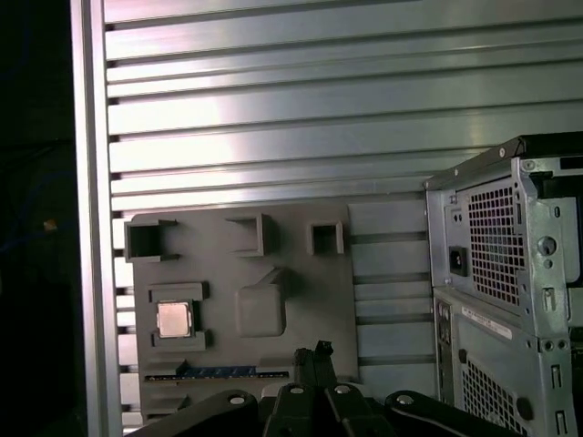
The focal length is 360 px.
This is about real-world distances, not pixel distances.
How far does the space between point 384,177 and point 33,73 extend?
1495mm

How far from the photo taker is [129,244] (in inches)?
12.98

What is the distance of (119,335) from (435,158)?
368 millimetres

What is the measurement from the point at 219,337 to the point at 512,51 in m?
0.404

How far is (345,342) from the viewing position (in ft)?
1.150

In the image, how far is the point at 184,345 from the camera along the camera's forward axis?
34.9 cm

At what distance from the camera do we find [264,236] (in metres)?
0.326

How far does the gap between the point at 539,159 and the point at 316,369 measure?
155 millimetres

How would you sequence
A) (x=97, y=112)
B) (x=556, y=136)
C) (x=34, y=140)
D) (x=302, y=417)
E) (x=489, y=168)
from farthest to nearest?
(x=34, y=140)
(x=97, y=112)
(x=489, y=168)
(x=556, y=136)
(x=302, y=417)

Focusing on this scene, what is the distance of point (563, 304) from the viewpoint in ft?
0.586

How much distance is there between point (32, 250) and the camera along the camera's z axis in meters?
1.288

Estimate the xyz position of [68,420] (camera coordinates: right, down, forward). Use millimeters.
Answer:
(-790, 702, 1273)

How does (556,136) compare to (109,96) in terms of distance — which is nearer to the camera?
(556,136)

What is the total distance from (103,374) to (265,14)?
41.2 centimetres

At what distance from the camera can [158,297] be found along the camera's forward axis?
35.5 cm

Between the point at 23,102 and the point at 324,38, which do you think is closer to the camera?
the point at 324,38

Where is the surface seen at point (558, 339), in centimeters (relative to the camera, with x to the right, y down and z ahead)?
(13.4, 5.8, 17.8)

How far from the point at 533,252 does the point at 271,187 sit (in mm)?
240

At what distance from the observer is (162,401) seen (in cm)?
35.0

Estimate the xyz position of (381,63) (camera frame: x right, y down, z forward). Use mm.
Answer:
(91, -161, 360)

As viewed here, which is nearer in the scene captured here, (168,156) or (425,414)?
(425,414)

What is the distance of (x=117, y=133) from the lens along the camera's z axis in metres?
0.380

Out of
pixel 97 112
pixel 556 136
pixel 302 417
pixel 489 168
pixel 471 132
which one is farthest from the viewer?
pixel 97 112
